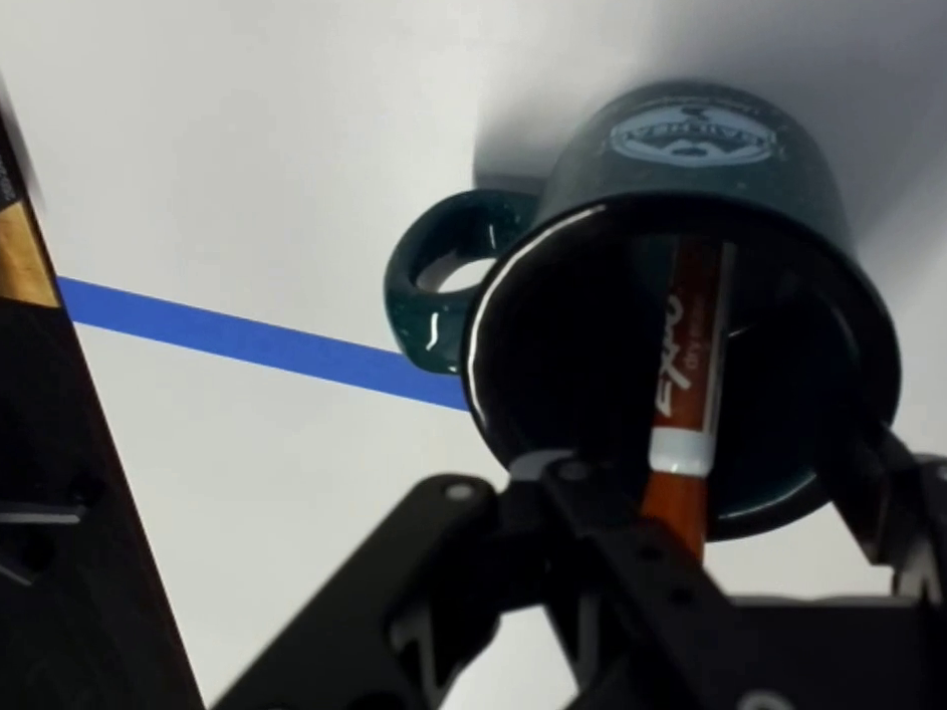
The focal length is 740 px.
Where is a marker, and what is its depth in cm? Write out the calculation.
Position in the image: (690, 362)
Edge pixels: (655, 395), (719, 401)
Span in the image = sqrt((719 - 655)**2 + (401 - 395)**2) = 64 px
Physical span ~ 1.6 cm
Distance = focal length * physical span / span in the image = 740 * 1.6 / 64 = 18.5 cm
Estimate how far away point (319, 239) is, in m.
0.27
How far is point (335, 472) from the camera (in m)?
0.35
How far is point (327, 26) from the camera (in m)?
0.23
